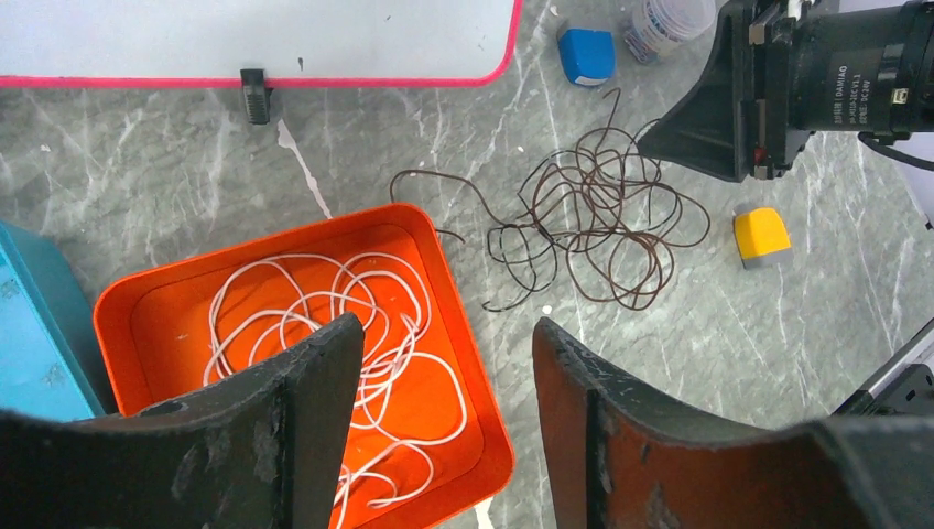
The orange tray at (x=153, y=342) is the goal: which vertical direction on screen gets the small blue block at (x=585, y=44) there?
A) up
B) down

B) down

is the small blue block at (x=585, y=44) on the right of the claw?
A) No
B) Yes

B) Yes

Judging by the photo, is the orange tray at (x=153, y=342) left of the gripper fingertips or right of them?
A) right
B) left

B) left

